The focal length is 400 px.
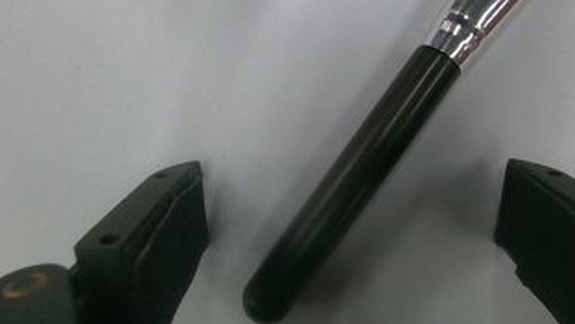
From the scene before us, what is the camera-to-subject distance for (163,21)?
98 millimetres

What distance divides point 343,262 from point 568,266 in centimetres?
4.9

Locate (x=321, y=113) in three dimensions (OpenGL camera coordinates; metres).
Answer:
(0.009, 0.012, -0.097)

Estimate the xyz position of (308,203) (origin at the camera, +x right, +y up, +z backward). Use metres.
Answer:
(0.005, -0.010, -0.093)

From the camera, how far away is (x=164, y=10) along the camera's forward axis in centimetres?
9.8

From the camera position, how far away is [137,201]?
76 mm

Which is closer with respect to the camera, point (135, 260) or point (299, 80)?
point (135, 260)

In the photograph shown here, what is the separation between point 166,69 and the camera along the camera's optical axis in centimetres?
9.8

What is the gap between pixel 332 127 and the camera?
3.83 inches

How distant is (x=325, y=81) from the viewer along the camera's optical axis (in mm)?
97

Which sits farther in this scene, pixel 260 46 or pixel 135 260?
pixel 260 46

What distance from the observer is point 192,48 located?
98 mm

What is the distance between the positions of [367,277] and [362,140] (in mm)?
35

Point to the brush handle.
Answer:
(356, 186)

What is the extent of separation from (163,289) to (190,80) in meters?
0.050

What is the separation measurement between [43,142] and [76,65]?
21 mm

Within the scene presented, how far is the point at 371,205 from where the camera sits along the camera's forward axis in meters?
0.098
